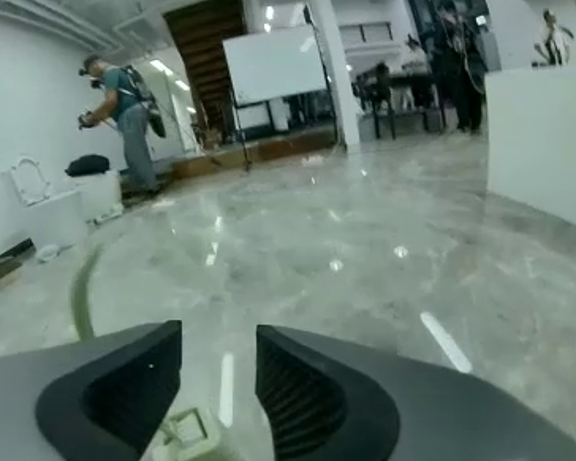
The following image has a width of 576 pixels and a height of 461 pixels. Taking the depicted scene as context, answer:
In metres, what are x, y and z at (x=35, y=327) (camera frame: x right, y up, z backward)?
(-0.858, -0.385, -0.525)

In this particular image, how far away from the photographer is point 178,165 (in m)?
3.00

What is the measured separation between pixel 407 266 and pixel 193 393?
640 mm

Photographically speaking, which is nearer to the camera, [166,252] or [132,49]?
[166,252]

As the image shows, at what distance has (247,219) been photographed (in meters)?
1.26

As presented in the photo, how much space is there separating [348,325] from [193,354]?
0.36 m

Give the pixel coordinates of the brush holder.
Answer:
[185,444]

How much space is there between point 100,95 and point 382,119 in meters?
4.36

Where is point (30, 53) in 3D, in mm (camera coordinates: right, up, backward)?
(-2619, 1915, -1168)

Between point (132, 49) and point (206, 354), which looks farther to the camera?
point (132, 49)

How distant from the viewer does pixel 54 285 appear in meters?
0.78

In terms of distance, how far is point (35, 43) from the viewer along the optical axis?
1.20m

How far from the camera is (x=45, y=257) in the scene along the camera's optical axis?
1.02 meters

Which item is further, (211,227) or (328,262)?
(211,227)

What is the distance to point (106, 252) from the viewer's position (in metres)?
1.08

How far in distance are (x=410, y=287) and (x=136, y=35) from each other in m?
4.51

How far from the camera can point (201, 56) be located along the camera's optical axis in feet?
11.25

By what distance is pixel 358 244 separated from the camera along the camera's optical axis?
867 mm
